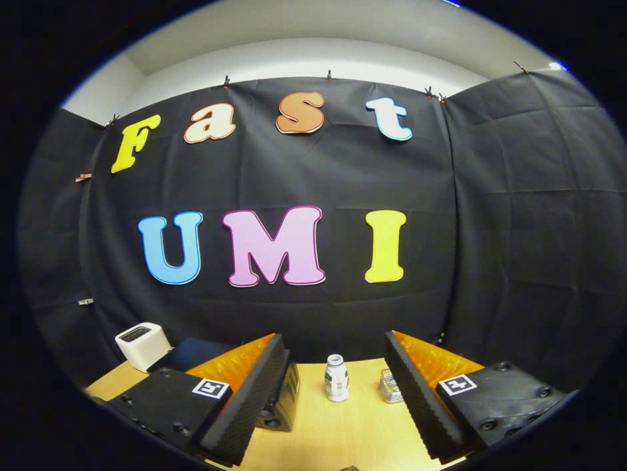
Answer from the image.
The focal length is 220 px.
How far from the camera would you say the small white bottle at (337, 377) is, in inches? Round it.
The camera is 16 inches from the small white bottle at (337, 377).
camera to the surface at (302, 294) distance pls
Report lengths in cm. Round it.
Around 78 centimeters.
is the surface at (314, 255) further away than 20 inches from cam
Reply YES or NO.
YES
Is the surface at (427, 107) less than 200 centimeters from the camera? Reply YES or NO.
YES
